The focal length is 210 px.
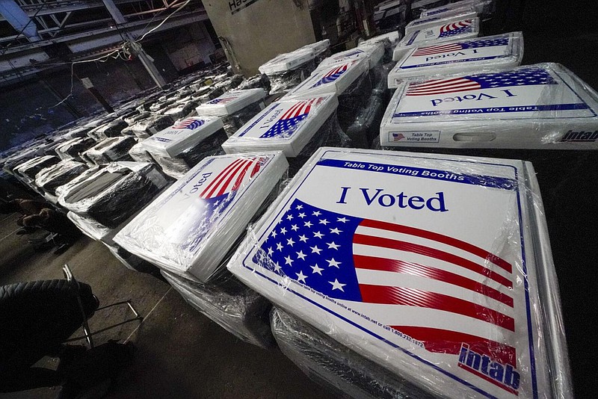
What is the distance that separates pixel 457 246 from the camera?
537mm

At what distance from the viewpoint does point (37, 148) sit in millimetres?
5371

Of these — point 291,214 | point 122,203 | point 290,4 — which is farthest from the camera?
point 290,4

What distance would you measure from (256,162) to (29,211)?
5.21m

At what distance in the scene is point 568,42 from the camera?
3201 mm

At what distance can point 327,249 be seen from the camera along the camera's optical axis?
640mm

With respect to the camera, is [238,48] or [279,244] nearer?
[279,244]

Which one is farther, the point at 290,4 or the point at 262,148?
the point at 290,4

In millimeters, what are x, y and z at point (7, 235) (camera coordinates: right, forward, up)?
(-6505, 4715, -810)

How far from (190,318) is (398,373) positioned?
1843mm

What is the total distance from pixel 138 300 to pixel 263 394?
5.41 ft

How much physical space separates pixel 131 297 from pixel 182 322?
86cm

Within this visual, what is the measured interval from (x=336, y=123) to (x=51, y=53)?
14984 mm

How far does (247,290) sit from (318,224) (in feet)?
1.56

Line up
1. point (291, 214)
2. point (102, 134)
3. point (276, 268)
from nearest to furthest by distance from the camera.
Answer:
point (276, 268), point (291, 214), point (102, 134)

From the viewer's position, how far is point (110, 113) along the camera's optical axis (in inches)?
296

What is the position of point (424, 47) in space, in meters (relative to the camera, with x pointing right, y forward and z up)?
(0.97, 1.63, 1.17)

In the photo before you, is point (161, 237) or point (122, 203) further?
point (122, 203)

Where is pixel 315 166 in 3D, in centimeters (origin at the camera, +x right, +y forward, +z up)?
(7, 94, 15)

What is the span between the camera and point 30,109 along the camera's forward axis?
30.4ft

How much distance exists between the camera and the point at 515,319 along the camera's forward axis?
0.43m

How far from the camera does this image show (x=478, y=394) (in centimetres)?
39

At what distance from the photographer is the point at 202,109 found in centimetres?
207
